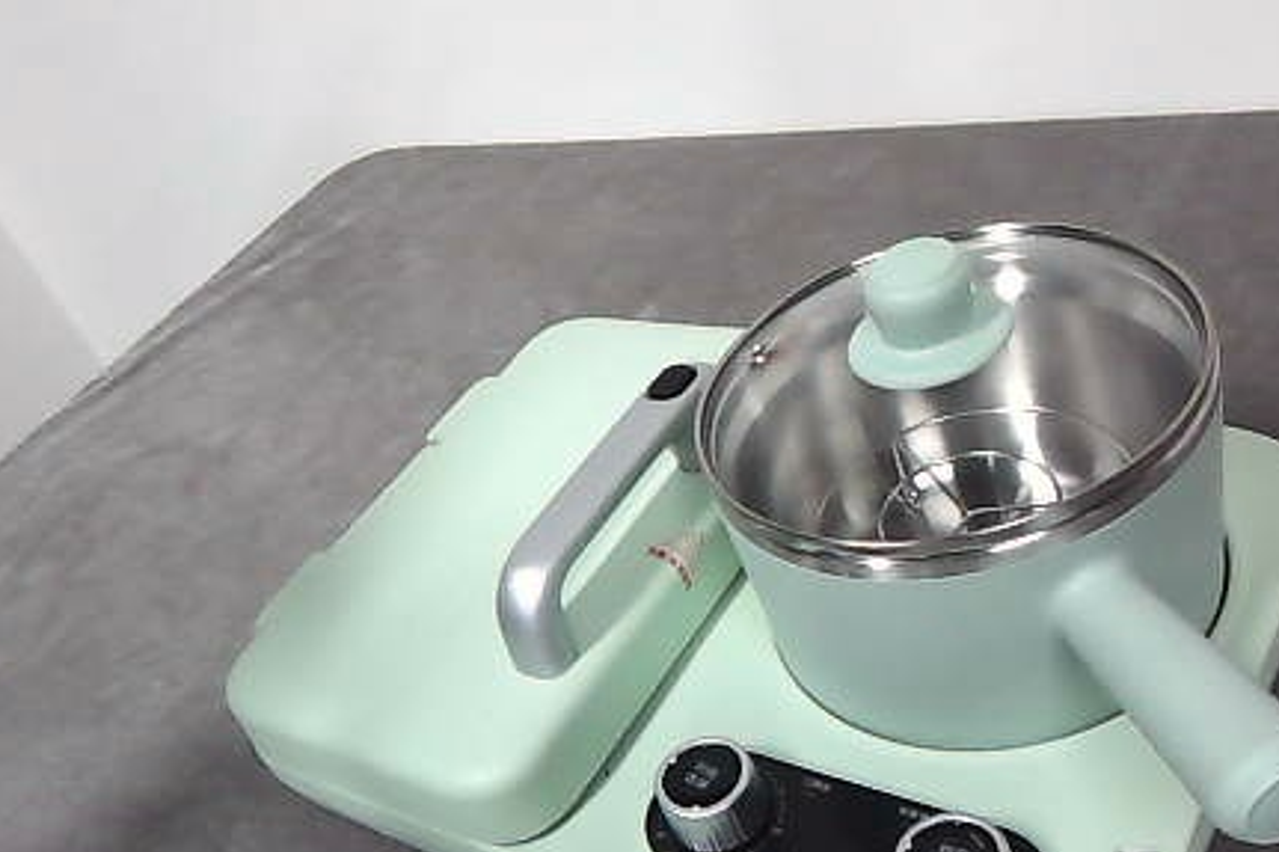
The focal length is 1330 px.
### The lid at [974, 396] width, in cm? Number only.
9.5

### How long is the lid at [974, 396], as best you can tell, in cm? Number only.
15.2

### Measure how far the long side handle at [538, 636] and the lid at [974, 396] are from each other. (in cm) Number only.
16.2

